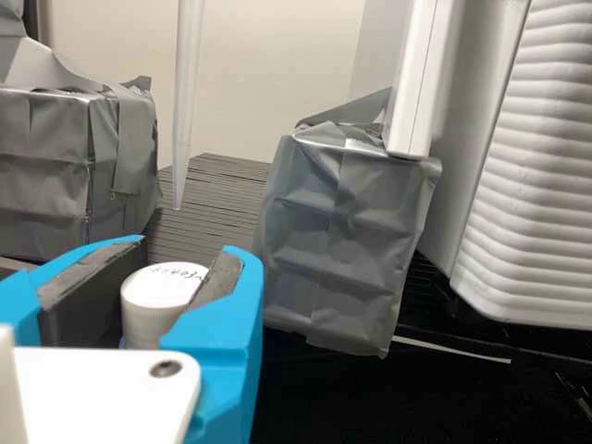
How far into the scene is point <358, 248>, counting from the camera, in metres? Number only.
0.224
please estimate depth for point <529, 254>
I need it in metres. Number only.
0.193
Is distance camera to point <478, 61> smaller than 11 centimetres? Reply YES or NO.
NO
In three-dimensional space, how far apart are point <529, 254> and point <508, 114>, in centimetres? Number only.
7.0
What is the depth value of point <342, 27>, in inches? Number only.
26.6
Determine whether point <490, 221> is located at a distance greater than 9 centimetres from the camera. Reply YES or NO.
YES
